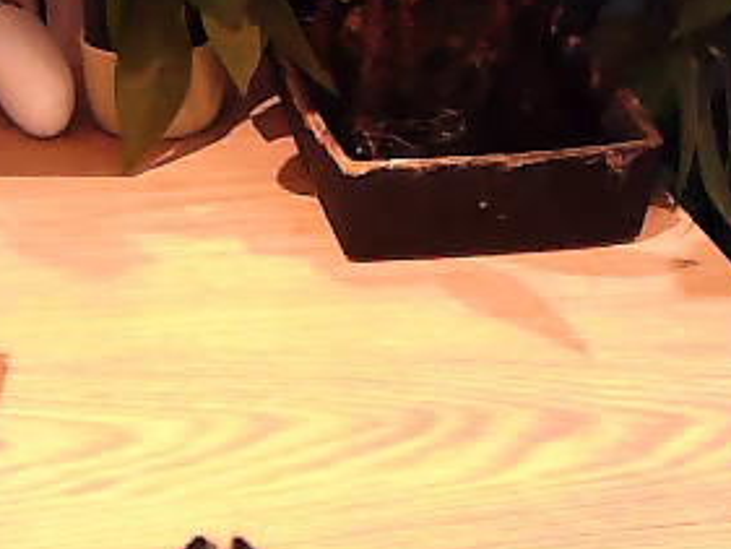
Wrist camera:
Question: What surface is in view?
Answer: A light wooden tabletop

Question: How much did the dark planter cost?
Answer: Can't tell from the photo

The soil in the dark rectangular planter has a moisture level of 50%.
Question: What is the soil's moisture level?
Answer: The soil's moisture level is 50%.

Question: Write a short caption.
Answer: Potted plants stand at the back of a brightly lit surface with visible grain.

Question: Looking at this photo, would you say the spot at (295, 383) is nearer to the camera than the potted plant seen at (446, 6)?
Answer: Yes

